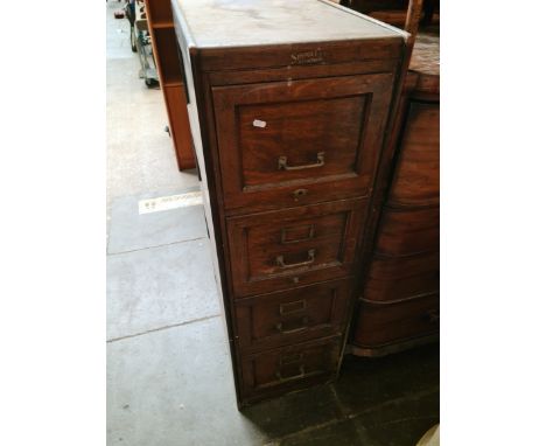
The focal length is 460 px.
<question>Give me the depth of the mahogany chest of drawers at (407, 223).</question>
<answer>1353 mm.</answer>
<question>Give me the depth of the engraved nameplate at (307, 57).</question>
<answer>916 mm.</answer>
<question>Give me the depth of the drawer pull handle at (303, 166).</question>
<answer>1071 mm.</answer>
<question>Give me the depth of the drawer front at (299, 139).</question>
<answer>1033 mm.</answer>
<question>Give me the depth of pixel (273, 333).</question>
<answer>1469 mm.</answer>
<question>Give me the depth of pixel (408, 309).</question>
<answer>1667 mm.</answer>
